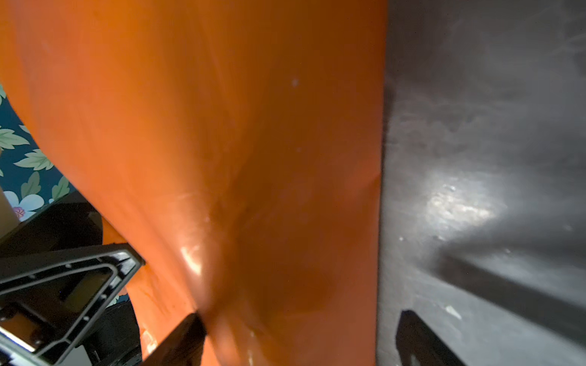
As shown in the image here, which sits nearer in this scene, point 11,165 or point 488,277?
point 488,277

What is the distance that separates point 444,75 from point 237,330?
0.10 metres

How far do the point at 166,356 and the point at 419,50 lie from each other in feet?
0.38

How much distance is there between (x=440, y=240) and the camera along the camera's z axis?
94mm

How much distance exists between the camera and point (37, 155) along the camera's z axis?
548 mm

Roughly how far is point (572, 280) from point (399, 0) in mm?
90

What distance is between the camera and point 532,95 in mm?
61

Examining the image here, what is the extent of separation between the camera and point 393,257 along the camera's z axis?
113 millimetres

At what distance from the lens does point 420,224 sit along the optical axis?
97mm

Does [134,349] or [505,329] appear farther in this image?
[134,349]

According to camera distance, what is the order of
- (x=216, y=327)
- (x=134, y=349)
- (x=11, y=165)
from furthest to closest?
(x=11, y=165)
(x=134, y=349)
(x=216, y=327)

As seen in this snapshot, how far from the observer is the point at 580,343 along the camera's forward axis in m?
0.07

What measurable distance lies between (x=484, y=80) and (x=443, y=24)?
0.059ft

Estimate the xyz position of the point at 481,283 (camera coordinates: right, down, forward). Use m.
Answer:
(0.067, 0.034, 0.089)

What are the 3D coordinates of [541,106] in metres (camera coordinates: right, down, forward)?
(0.061, -0.018, 0.061)

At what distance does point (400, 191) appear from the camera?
9.7 cm

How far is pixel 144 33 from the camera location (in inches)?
2.15

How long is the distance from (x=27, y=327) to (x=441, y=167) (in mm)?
230

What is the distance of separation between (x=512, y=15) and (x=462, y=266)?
0.07 meters

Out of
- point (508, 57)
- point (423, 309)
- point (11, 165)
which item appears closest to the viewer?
point (508, 57)

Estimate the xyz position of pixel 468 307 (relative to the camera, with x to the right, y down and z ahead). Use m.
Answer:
(0.067, 0.045, 0.096)

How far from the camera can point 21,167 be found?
537 millimetres

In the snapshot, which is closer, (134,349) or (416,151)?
(416,151)
